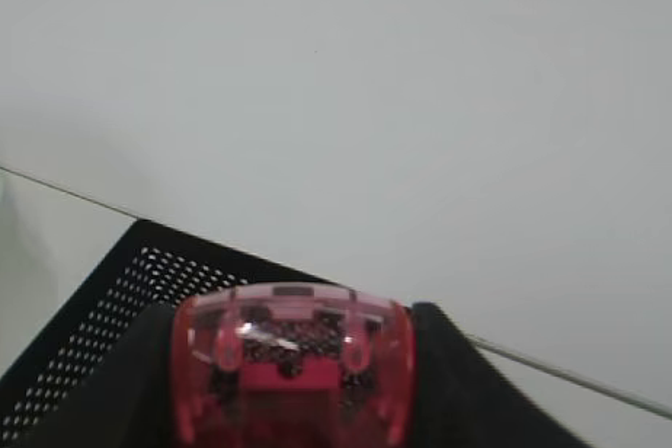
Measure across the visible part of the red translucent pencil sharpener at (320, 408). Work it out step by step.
Actual size: about 3.2 cm
Edges: (173, 408), (409, 408)
Apparent size = 409 - 173 = 236 px
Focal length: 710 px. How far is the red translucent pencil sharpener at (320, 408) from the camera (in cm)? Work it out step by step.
Depth = focal length * actual size / apparent size = 710 * 3.2 / 236 = 9.6 cm
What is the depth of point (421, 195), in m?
0.317
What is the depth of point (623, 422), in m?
0.231
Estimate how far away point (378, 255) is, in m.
0.293
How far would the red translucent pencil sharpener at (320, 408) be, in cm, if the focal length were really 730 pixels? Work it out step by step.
Depth = focal length * actual size / apparent size = 730 * 3.2 / 236 = 9.9 cm
